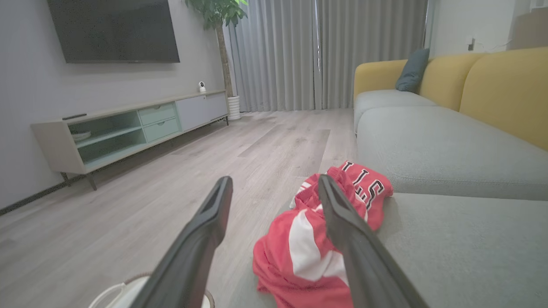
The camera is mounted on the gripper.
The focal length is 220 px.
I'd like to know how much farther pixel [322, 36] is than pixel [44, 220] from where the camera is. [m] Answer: 2.29
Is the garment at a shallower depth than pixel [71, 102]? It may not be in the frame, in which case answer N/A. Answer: yes
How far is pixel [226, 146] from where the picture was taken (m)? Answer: 2.24
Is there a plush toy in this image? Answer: no
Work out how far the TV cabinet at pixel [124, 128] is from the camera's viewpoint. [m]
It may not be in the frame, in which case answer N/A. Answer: 1.84
